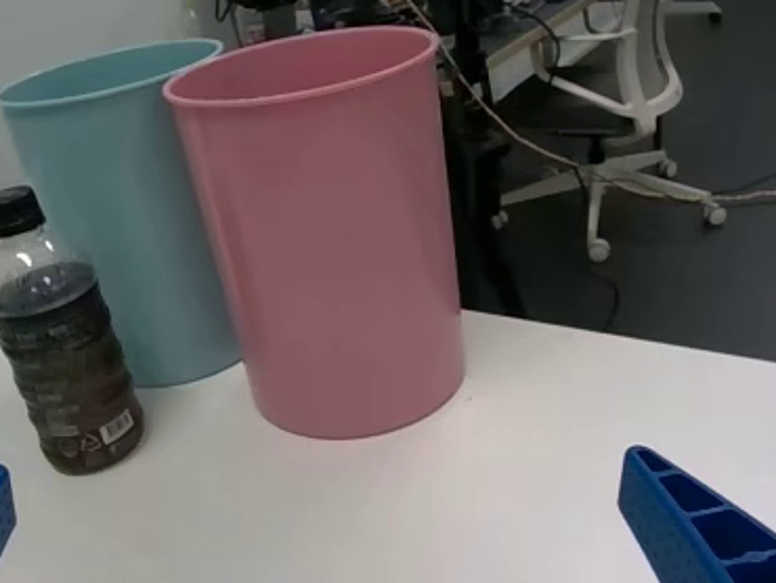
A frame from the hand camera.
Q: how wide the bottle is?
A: 68 millimeters
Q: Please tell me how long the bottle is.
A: 186 millimeters
